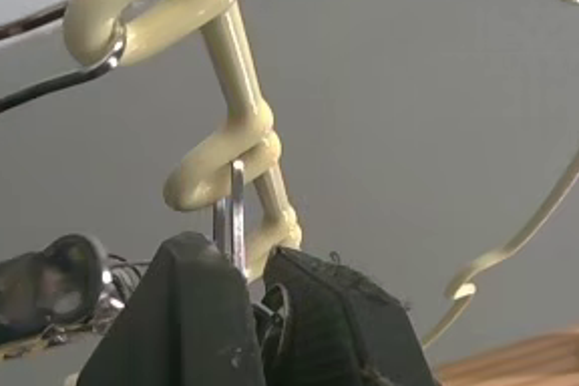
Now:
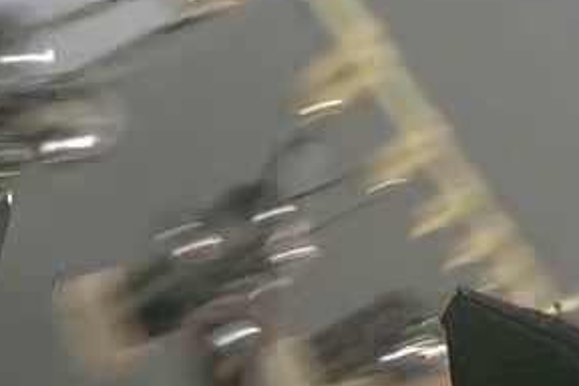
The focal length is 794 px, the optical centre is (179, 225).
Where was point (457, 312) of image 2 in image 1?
on the gripper
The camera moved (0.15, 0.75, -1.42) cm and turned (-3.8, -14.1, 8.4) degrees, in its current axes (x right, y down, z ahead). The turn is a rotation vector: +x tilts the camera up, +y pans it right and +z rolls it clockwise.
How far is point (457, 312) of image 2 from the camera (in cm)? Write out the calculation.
In image 1: it moves with the camera, so can't triangulate
Depth by eye: about 10.7 cm
